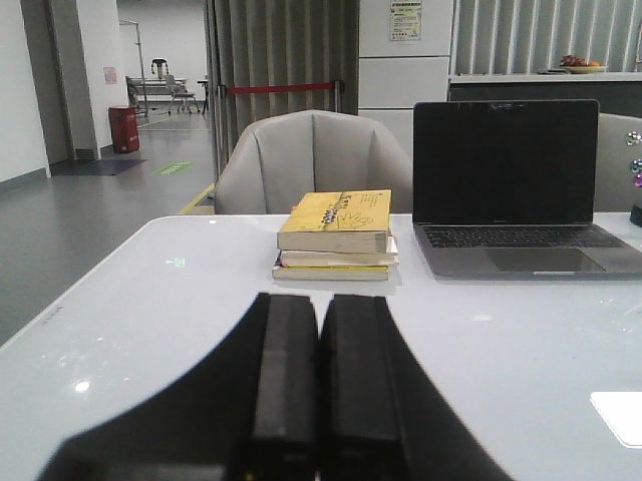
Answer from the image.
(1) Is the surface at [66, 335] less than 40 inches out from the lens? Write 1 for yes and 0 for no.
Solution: 1
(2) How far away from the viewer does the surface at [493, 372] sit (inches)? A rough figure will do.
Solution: 18 inches
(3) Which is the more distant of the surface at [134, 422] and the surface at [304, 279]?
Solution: The surface at [304, 279]
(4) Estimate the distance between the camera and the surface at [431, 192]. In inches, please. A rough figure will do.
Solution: 33 inches
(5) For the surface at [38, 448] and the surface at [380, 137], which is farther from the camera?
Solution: The surface at [380, 137]
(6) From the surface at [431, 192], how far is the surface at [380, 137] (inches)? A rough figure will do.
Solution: 16 inches
